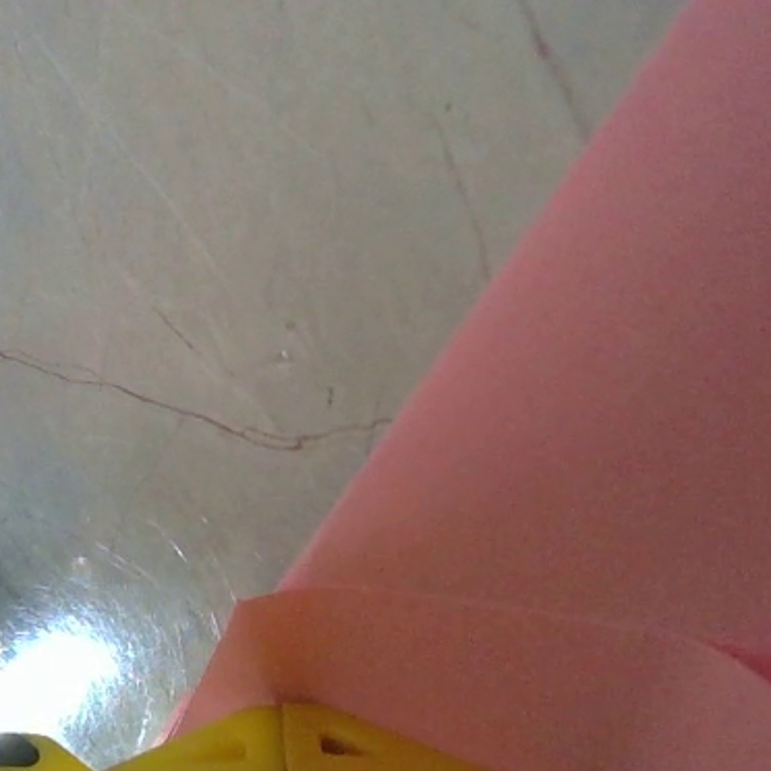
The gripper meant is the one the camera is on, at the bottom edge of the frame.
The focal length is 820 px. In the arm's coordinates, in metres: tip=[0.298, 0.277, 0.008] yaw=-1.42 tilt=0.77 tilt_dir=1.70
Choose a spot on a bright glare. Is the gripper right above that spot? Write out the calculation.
Bright glare: at (40, 689)
Spot straight below the gripper: (301, 742)
Offset right in the image ≈ -0.076 m
Offset up in the image ≈ -0.043 m (measured in the arm's xy plane; from this camera angle, the point appears above the landing spot)
Image right, in the arm's axes = (cos(yaw), sin(yaw)) = (cos(-1.42), sin(-1.42)) = (0.150, -0.989)
Image up, in the arm's axes = (-sin(yaw), cos(yaw)) = (0.989, 0.150)
Move = offset right · image right + offset up · image up = -0.076 · (0.150, -0.989) + (-0.043) · (0.989, 0.150) = (-0.054, 0.069) m
Goal = tip + move = (0.298, 0.277) + (-0.054, 0.069) = (0.244, 0.346) m
Length of the move = √((-0.054)² + 0.069²) = 0.088 m
Lined up (within 0.02 m)? 0.088 ≥ 0.02, so no
